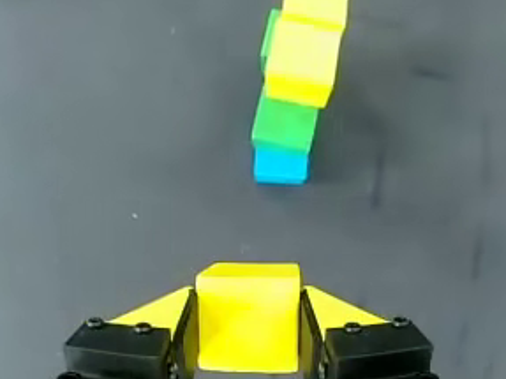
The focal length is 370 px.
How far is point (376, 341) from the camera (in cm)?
7.1
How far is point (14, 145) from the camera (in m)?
0.25
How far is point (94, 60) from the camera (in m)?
0.26
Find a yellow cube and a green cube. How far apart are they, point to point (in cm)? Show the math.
Yellow cube: at (314, 0), depth: about 16.4 cm
Green cube: at (282, 124), depth: about 18.5 cm
Offset in the image plane: about 5.9 cm
Depth offset = 18.5 - 16.4 = 2.1 cm
Straight-line distance = sqrt(offset in the image plane^2 + depth offset^2) = sqrt(5.9^2 + 2.1^2) = 6.3 cm
